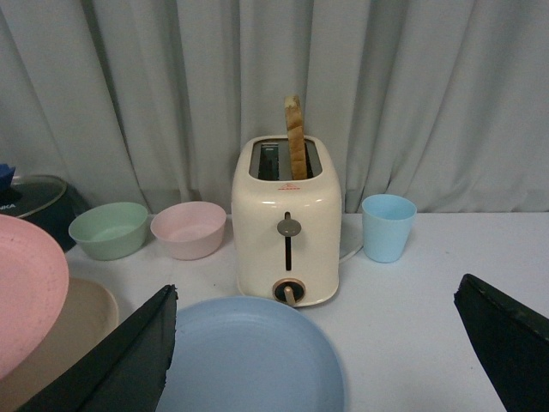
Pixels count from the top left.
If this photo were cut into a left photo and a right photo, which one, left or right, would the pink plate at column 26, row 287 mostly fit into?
Left
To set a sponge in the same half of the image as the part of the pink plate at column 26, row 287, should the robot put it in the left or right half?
Left
